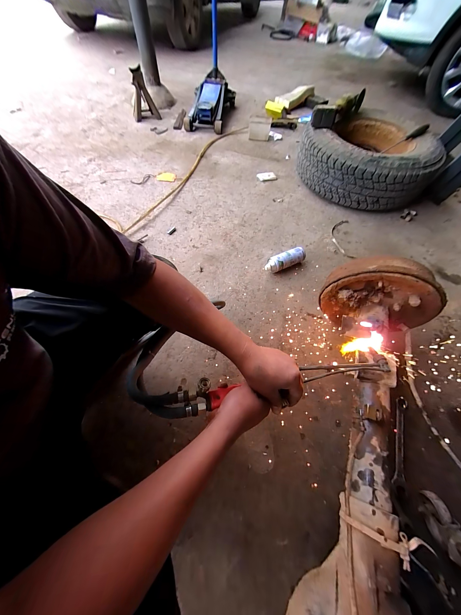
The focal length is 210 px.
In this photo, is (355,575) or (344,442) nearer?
(355,575)

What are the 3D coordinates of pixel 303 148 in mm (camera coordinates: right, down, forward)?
(370, -799, 1053)

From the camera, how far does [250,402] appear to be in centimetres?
33.7

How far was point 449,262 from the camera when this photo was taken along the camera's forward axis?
0.946 meters

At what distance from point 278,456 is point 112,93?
264.1 centimetres

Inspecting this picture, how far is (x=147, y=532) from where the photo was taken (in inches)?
8.34

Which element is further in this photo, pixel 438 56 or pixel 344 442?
pixel 438 56

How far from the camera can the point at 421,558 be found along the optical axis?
49.0cm

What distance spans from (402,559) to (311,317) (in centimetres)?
58.6

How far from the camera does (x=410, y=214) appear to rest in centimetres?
104.2

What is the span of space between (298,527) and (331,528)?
8.2 centimetres

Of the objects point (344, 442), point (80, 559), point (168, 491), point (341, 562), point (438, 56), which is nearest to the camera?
point (80, 559)

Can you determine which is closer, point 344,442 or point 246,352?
point 246,352

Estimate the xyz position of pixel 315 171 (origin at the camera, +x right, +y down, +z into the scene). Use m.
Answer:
(0.427, -0.679, 1.044)

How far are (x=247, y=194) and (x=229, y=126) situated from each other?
3.065 ft

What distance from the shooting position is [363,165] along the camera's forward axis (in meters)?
0.896

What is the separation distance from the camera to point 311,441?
23.87 inches

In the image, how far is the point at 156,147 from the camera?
135.3 cm

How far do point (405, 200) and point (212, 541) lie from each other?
1.533 m

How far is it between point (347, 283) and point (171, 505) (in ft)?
2.024

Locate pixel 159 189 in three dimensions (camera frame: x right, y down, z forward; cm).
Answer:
(-38.9, -64.3, 113.9)

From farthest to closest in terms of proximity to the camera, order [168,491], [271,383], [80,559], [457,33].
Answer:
[457,33], [271,383], [168,491], [80,559]

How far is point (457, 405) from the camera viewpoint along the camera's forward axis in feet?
2.147
